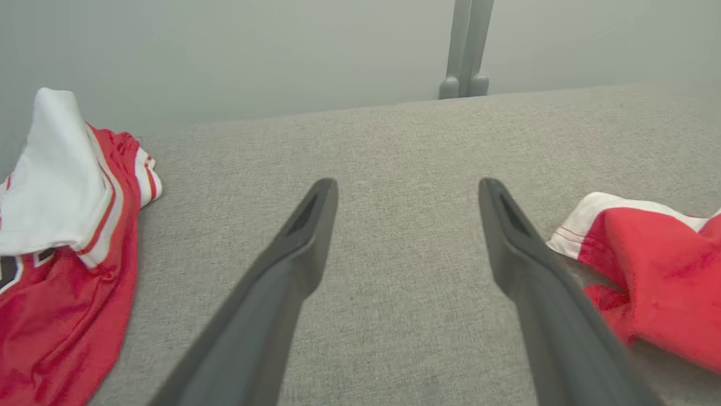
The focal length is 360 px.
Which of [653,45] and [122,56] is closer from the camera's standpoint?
[122,56]

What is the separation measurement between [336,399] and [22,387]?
15.0 cm

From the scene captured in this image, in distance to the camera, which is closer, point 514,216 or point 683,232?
point 514,216

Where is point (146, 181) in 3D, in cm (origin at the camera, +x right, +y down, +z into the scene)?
(-16.5, -1.8, 28.7)

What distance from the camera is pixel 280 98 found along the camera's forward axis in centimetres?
65.3

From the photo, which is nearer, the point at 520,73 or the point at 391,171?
the point at 391,171

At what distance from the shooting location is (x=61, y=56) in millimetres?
550

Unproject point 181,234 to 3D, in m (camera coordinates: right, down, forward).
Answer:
(-0.125, 0.021, 0.263)

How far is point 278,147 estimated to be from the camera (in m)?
0.33

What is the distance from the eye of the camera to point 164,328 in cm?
21.7

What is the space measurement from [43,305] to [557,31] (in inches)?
31.44

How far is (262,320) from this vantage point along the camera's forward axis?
0.07 meters

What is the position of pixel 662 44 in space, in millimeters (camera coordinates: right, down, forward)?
(662, -346, 667)

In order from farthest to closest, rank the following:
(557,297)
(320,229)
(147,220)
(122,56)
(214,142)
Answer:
(122,56)
(214,142)
(147,220)
(320,229)
(557,297)

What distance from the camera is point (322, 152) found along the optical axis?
0.32m

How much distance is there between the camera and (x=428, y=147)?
318 millimetres

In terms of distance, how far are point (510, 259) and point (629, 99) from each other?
0.44 metres

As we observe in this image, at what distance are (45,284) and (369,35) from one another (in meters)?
0.54

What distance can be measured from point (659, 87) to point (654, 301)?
1.322 feet

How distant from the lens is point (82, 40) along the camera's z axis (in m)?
0.54

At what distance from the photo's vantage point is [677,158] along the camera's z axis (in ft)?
0.95

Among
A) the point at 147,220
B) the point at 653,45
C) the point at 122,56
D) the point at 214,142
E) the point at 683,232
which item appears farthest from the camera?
the point at 653,45

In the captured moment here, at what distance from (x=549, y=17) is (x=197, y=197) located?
0.68 m
